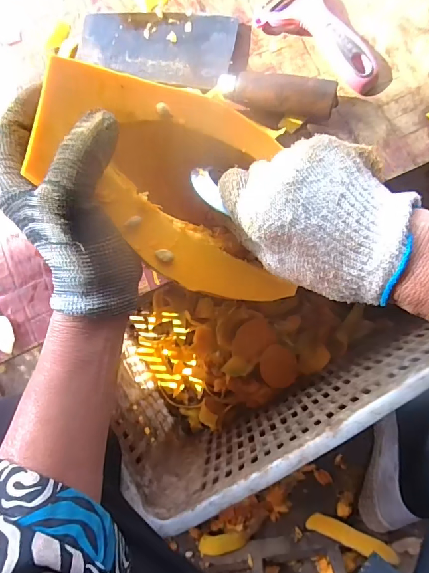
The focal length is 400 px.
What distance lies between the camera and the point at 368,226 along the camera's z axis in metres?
0.22

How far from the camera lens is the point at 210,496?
40.0 centimetres

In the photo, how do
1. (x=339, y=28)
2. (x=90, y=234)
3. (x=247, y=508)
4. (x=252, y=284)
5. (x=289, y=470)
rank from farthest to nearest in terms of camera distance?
(x=247, y=508) → (x=289, y=470) → (x=339, y=28) → (x=252, y=284) → (x=90, y=234)

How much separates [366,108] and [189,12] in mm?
191

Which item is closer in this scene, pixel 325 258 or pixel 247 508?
pixel 325 258

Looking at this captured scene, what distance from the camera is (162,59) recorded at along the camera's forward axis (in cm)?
37.2

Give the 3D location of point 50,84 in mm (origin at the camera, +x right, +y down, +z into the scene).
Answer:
(-91, -112, 220)

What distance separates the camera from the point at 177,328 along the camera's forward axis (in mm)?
672

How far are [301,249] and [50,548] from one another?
20.6cm

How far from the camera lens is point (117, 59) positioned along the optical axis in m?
0.38

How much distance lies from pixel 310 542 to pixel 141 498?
375 mm

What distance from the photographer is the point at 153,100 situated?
0.806 feet

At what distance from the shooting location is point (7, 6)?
397mm

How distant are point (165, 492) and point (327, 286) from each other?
34.5cm

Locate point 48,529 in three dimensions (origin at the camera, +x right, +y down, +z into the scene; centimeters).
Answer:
(-8.7, 12.8, 20.8)

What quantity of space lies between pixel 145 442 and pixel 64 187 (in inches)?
15.08

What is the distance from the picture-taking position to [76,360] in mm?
229

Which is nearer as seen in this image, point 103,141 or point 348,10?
point 103,141

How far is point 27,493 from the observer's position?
0.21 metres

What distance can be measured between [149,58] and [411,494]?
1.950 ft

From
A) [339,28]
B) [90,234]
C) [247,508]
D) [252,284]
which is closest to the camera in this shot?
[90,234]

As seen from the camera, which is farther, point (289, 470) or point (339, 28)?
point (289, 470)

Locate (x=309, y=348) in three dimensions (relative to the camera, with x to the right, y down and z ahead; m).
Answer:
(0.154, 0.101, 0.646)
